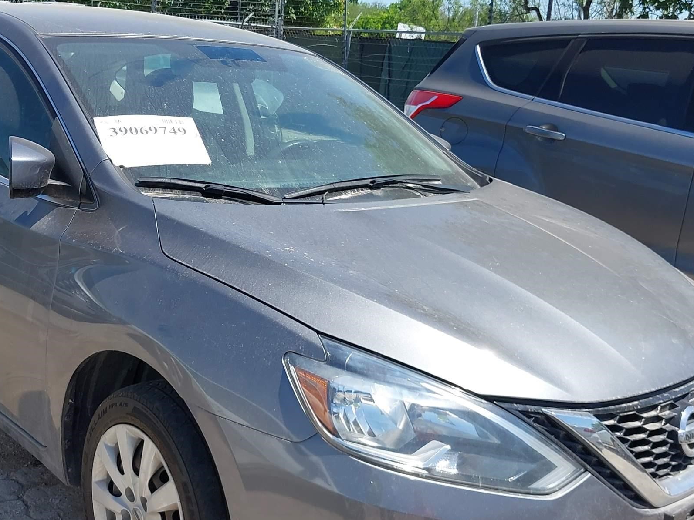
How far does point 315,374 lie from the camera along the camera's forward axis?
199cm

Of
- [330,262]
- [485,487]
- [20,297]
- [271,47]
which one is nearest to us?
[485,487]

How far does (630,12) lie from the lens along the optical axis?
67.7 feet

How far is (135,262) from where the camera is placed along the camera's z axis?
241 centimetres

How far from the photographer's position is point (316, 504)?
1916 millimetres

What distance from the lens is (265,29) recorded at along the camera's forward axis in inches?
660

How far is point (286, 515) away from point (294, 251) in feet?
2.23

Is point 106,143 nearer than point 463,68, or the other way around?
point 106,143

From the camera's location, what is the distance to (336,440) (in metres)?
1.92

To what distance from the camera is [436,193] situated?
312cm

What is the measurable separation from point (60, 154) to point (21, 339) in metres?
0.59

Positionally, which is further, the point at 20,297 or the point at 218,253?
the point at 20,297

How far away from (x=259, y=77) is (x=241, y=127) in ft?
1.28

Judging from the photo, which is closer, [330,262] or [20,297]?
[330,262]

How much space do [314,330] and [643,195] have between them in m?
3.21

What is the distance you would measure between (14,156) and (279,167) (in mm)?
812

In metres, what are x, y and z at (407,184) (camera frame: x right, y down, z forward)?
(0.20, -0.25, 3.11)

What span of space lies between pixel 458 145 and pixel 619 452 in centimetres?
360

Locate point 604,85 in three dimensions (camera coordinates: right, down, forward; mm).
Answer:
(1401, -953, 5170)

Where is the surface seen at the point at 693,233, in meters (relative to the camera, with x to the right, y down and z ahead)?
(1.70, -0.13, 4.63)

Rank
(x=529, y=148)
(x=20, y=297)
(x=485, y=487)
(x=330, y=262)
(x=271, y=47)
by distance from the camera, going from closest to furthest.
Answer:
1. (x=485, y=487)
2. (x=330, y=262)
3. (x=20, y=297)
4. (x=271, y=47)
5. (x=529, y=148)

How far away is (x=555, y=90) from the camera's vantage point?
17.4 feet

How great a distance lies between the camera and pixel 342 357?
6.57ft
